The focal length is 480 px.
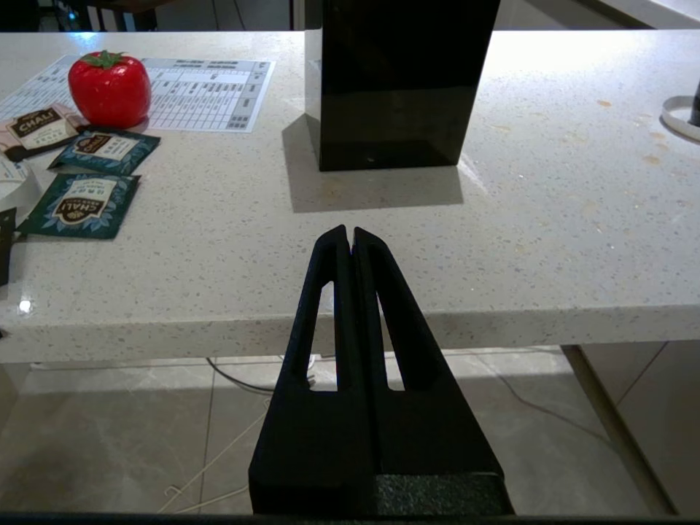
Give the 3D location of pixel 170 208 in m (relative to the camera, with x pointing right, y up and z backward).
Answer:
(-0.156, 0.047, -0.393)

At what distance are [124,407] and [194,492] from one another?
304mm

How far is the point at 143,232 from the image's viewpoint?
369mm

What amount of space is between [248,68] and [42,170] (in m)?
0.310

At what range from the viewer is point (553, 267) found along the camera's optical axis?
14.51 inches

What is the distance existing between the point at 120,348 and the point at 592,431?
1.172 metres

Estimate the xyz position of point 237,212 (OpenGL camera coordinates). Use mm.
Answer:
(-98, 43, -396)

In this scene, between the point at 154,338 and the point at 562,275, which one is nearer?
the point at 154,338

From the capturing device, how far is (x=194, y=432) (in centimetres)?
114.1

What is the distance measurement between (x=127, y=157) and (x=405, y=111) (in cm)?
26.5

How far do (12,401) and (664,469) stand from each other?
154.5cm

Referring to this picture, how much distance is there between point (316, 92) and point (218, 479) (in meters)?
0.977

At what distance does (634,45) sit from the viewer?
0.730 meters

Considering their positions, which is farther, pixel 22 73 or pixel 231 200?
pixel 22 73

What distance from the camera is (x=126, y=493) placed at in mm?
1034

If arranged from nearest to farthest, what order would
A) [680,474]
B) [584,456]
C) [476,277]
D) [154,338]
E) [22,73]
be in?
1. [154,338]
2. [476,277]
3. [22,73]
4. [680,474]
5. [584,456]

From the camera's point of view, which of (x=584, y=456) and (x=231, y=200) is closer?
(x=231, y=200)

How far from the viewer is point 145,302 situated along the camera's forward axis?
316mm

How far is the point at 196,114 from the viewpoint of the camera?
0.522 metres

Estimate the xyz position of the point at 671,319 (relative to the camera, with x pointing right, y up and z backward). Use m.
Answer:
(0.231, -0.042, -0.353)

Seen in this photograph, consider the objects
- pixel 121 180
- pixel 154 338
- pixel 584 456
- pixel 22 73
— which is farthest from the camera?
pixel 584 456

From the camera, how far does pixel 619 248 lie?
38.7 centimetres

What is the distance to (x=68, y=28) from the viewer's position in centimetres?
107.3
